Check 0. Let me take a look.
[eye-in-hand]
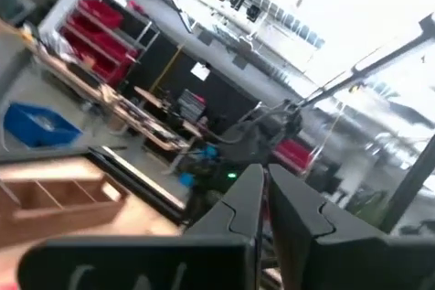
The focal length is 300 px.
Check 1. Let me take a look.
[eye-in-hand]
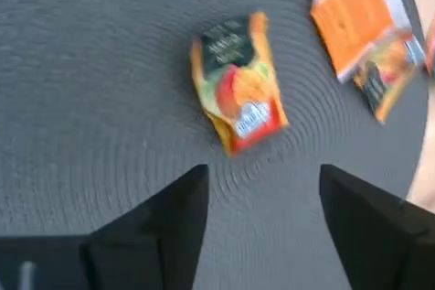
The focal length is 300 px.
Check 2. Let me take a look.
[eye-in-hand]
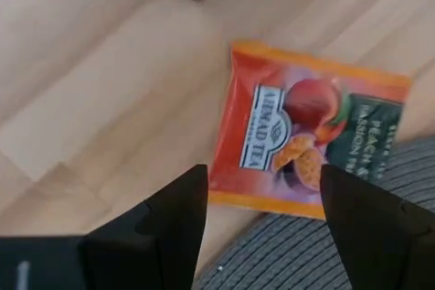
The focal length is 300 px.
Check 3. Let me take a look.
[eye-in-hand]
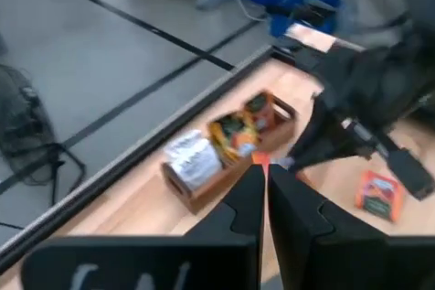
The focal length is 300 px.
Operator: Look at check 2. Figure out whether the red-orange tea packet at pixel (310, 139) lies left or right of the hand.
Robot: right
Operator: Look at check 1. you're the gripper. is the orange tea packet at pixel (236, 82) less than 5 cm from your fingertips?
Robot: Nope
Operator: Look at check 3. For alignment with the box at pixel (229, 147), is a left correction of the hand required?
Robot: Yep
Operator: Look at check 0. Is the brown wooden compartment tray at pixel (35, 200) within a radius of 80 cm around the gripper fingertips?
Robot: Yep
